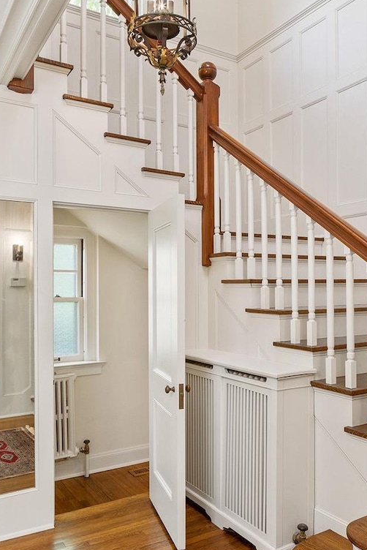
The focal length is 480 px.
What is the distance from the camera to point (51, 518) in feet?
9.34

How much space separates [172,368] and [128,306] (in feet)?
5.93

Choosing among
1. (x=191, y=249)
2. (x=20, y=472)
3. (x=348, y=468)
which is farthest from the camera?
(x=191, y=249)

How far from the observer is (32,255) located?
2.86 metres

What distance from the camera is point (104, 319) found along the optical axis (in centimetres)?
431

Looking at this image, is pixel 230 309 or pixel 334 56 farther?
pixel 334 56

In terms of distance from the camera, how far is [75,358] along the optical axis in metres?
4.36

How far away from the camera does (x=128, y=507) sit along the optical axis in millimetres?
3073

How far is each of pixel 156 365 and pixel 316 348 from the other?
1.06 m

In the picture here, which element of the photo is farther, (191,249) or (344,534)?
(191,249)

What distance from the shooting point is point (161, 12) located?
5.52 ft

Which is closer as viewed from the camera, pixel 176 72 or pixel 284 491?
pixel 284 491

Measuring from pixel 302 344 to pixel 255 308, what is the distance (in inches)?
16.2

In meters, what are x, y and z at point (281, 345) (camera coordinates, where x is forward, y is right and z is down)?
(2.71, 0.56, 0.40)

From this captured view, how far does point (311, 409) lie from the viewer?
2.49 meters

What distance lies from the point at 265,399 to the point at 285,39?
357 centimetres

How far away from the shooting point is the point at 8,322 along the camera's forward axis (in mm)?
2807

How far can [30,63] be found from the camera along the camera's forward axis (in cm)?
247

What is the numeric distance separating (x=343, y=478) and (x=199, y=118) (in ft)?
8.34

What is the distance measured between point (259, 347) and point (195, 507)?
3.78ft

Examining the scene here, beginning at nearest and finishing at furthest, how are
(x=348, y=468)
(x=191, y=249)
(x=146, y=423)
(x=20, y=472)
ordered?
(x=348, y=468), (x=20, y=472), (x=191, y=249), (x=146, y=423)

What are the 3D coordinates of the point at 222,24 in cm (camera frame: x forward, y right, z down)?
(512, 42, -269)

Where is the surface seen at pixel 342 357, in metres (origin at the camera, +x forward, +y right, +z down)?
(2.67, 0.89, 0.46)
